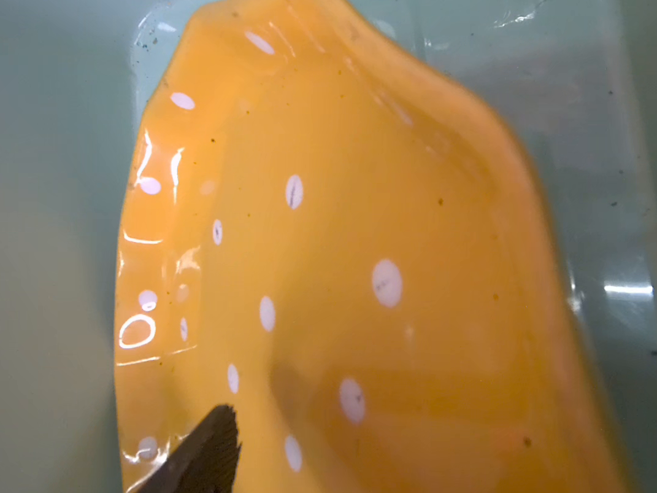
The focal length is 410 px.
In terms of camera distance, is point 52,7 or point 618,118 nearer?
point 618,118

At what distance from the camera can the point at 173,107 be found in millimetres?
137

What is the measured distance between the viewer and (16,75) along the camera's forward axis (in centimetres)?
15.7

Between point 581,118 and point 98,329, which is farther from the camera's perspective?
point 98,329

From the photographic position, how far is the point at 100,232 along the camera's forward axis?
175mm

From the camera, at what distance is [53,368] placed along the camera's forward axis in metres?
0.16

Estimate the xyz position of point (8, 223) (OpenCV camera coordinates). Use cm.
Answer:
(-10.5, -0.9, 15.1)

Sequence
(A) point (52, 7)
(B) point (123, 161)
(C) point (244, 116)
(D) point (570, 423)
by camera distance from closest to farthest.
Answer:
(D) point (570, 423) < (C) point (244, 116) < (A) point (52, 7) < (B) point (123, 161)

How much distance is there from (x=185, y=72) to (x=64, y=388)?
10.8 cm

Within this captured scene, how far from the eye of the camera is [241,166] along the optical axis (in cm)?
13.6

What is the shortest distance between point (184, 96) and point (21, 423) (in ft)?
0.35

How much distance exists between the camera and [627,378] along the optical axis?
104 mm

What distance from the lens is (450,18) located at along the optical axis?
126 mm

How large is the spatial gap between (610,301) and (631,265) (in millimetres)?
11

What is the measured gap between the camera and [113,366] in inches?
6.75

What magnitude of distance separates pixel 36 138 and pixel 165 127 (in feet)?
0.18

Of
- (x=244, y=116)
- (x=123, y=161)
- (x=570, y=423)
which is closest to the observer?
(x=570, y=423)

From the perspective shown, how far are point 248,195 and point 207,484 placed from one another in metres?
0.07

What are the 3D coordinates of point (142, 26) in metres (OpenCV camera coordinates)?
(-0.082, -0.093, 0.184)

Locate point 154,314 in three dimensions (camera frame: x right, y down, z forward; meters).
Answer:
(-0.060, 0.021, 0.158)

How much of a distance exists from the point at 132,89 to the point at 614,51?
0.630 feet

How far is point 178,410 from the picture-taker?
0.510 feet

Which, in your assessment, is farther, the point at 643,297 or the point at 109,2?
the point at 109,2
